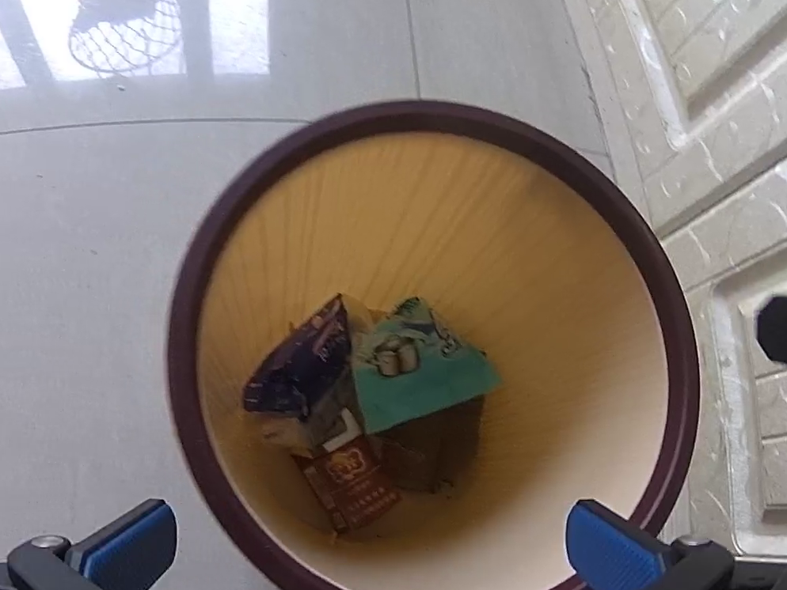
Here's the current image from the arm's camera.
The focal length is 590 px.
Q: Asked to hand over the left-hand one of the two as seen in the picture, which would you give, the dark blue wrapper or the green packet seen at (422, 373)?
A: the dark blue wrapper
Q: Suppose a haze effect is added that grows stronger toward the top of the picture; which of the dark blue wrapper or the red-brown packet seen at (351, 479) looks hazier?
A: the dark blue wrapper
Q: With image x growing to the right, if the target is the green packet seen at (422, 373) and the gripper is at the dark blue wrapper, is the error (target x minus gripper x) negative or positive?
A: positive
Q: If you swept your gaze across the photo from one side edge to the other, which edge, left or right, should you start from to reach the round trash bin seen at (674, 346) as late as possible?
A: left
